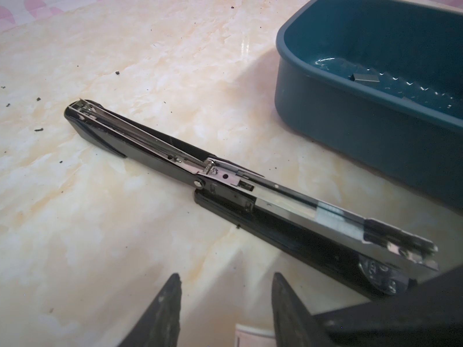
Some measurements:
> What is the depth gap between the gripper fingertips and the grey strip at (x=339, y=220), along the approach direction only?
~2.7 cm
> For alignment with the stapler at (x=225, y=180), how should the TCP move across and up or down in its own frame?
right: 0.2 cm; up: 2.4 cm
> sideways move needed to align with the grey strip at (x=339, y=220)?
right: 6.8 cm
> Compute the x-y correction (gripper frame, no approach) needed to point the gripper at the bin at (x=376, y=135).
right: 11.1 cm; up: 4.8 cm
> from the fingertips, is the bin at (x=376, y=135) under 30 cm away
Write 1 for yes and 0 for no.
1
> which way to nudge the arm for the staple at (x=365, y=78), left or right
right
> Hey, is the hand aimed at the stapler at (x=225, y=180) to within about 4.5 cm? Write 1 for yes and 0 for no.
1
